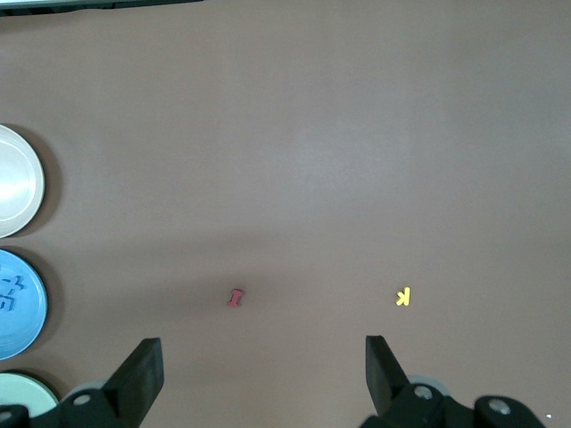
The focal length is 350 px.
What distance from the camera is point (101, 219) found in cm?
60.9

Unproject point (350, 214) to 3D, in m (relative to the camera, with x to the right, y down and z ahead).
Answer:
(0.111, -0.002, 0.614)

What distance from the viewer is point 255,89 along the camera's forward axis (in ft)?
1.955

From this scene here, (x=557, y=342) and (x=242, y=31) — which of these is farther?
(x=557, y=342)

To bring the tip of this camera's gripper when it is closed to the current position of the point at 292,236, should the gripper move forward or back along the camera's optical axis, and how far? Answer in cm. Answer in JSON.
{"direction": "forward", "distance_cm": 45.2}

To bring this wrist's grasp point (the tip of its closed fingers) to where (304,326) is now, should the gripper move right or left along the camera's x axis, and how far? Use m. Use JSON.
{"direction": "right", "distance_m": 0.042}

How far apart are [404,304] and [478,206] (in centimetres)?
22.1

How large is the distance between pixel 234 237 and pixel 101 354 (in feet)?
1.074

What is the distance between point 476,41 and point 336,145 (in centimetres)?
30.3

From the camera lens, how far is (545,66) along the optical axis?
0.599 metres

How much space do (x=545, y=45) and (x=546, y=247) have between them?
356 mm

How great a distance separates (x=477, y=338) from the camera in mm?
633

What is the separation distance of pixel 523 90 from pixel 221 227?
23.00 inches

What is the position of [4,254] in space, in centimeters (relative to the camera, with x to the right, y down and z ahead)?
(-49.6, 6.9, 59.8)

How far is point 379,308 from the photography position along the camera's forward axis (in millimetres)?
627

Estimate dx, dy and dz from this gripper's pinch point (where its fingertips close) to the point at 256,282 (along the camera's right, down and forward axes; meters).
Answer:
(-0.045, 0.060, 0.457)

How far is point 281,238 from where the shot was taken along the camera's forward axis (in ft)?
2.020

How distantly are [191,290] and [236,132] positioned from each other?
29.2 centimetres

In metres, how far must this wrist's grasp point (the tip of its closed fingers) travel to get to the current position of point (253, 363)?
0.516

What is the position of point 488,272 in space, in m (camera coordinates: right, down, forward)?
(0.366, 0.104, 0.625)

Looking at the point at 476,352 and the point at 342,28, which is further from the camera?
the point at 476,352

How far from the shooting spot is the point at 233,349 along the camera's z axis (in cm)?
62.9

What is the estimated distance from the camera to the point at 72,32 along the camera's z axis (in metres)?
0.584

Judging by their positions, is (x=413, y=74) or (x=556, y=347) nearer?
(x=413, y=74)

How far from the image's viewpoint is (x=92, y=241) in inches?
24.06
